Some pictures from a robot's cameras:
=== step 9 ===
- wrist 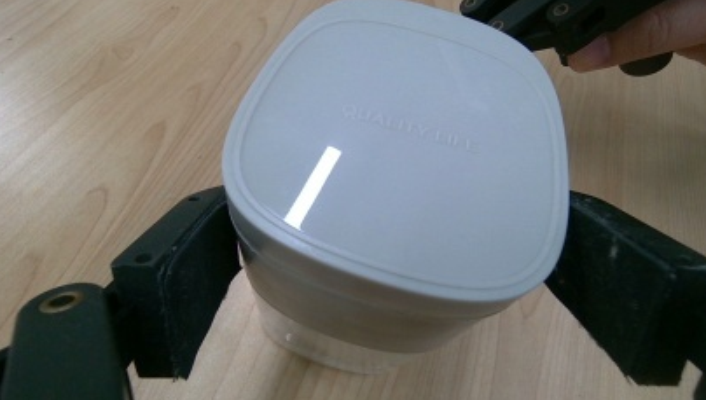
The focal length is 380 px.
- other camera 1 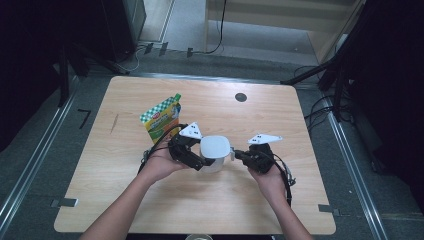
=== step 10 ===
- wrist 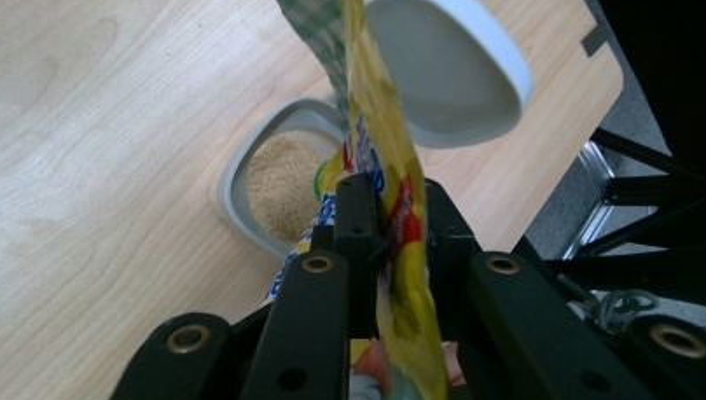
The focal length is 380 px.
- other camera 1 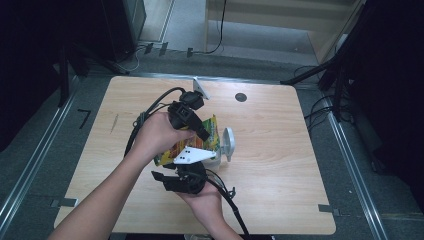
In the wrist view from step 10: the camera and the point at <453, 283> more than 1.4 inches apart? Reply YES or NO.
YES
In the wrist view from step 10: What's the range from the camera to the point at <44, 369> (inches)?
About 8.6 inches
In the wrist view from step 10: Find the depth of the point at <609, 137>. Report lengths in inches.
About 50.4 inches
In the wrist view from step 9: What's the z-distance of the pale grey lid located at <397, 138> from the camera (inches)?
About 3.0 inches
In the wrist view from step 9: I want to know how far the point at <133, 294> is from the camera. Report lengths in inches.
About 2.7 inches
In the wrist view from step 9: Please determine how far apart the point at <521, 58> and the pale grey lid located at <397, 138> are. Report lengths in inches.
About 1.6 inches
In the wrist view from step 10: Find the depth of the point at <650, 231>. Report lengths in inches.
About 49.5 inches
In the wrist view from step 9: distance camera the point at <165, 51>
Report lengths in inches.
About 9.9 inches
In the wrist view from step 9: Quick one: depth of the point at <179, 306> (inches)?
About 2.9 inches
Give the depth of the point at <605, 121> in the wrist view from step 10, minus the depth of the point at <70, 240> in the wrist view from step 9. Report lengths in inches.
48.4 inches
